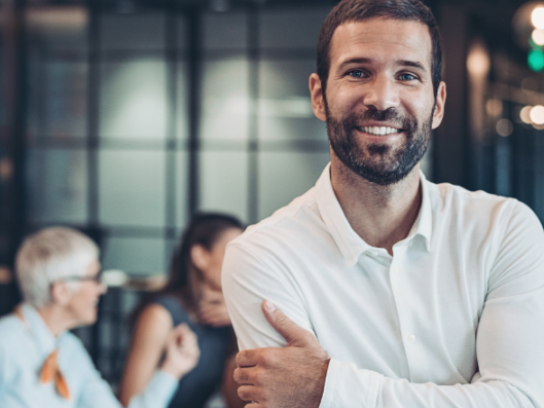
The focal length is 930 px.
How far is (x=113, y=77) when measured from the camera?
7.40 m

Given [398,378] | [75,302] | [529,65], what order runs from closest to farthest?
1. [398,378]
2. [75,302]
3. [529,65]

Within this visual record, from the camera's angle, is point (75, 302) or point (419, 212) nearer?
point (419, 212)

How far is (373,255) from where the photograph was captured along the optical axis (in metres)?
1.43

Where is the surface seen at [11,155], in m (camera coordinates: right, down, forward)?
(-1.85, -0.34, 6.57)

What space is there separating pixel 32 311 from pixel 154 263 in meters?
4.37

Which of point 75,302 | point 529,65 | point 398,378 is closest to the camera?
point 398,378

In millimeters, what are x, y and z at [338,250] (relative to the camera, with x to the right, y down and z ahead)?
(104, 72, 1456)

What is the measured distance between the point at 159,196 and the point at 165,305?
381 centimetres

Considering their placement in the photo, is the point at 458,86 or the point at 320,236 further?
the point at 458,86

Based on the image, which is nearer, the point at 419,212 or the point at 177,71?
the point at 419,212

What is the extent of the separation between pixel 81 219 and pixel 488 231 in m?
6.23

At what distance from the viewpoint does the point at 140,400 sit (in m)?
2.95

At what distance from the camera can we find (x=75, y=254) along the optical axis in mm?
3021

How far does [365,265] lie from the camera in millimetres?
1437

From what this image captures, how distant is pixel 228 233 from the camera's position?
11.8 ft

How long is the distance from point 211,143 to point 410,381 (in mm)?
5713

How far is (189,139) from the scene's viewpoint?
690 cm

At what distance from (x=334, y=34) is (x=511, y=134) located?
9222mm

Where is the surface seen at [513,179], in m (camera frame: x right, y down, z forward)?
(2.63, -0.27, 10.29)

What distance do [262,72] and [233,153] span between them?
69 centimetres

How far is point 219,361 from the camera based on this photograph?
139 inches

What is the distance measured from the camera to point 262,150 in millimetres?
7159
